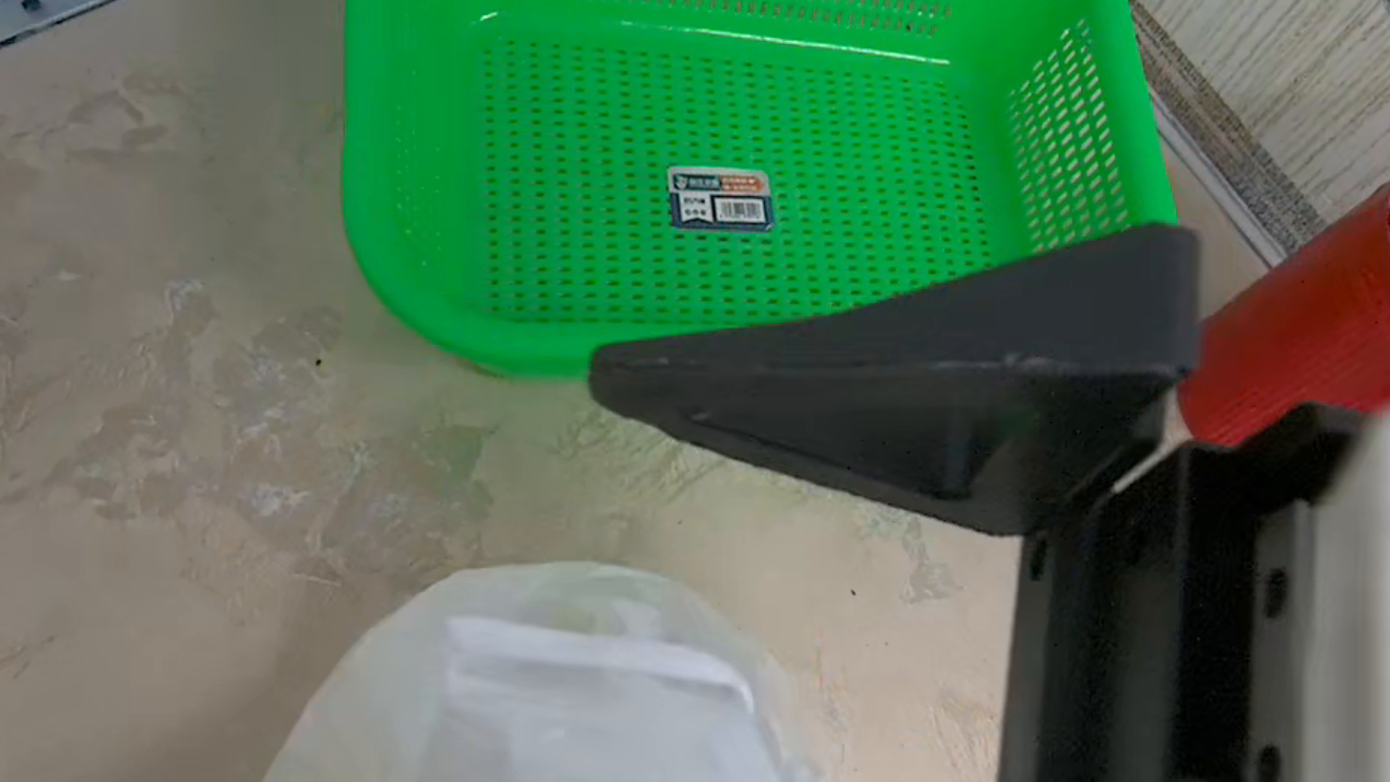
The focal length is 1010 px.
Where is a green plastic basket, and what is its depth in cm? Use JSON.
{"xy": [747, 74], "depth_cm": 56.7}
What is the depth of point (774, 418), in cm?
14.8
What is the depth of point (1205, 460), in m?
0.135
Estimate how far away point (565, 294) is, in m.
0.502
